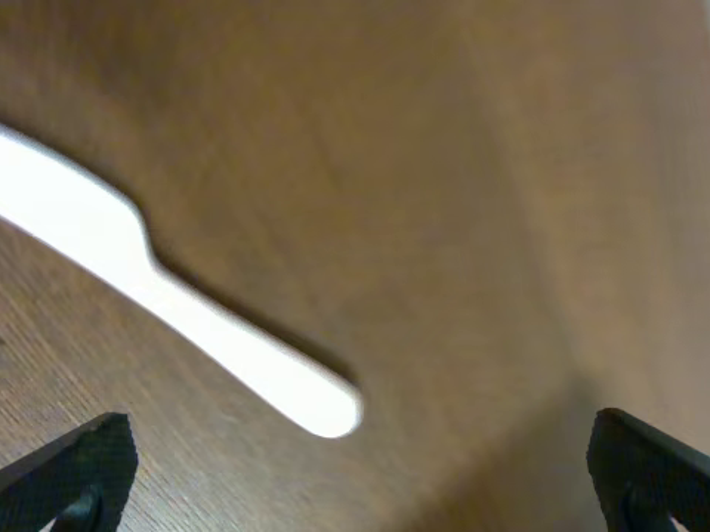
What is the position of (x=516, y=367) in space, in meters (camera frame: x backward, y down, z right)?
(-0.217, 0.046, 0.074)

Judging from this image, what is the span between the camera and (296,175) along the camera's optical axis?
16.5 cm

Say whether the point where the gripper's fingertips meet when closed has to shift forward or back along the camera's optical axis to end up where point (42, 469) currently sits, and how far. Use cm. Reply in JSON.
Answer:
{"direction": "back", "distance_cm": 2.4}

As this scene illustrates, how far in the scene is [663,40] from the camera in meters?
0.21

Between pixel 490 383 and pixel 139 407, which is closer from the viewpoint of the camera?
pixel 139 407

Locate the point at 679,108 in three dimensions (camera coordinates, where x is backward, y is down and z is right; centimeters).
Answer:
(-22.6, -7.6, 15.6)

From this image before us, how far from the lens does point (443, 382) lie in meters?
0.20

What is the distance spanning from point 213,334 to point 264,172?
5.7 cm

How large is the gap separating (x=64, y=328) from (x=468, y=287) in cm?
14.6

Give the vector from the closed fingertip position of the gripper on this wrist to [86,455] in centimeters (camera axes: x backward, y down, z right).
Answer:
(1.5, -0.2, -4.6)

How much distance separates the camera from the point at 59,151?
0.14 m

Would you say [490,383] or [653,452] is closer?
[653,452]

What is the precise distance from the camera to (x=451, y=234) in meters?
0.19

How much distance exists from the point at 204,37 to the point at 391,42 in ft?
0.21

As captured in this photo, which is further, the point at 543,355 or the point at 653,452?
the point at 543,355

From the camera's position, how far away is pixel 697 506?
65 mm

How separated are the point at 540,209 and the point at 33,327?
0.19 meters

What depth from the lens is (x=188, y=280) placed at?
15.8cm

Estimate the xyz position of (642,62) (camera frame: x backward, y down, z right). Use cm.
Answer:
(-21.2, -9.2, 13.0)

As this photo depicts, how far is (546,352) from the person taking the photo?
222 mm

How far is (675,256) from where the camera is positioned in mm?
243

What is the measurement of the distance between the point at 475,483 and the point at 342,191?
0.15 m

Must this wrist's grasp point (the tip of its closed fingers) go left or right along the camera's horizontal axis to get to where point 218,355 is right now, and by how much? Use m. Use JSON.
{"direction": "left", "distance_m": 0.048}

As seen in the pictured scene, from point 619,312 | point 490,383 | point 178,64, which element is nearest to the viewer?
point 178,64

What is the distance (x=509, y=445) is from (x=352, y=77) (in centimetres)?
17.7

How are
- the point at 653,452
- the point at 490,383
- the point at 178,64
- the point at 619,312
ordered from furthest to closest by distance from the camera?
the point at 619,312 > the point at 490,383 > the point at 178,64 > the point at 653,452

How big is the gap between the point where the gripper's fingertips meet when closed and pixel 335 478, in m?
0.11
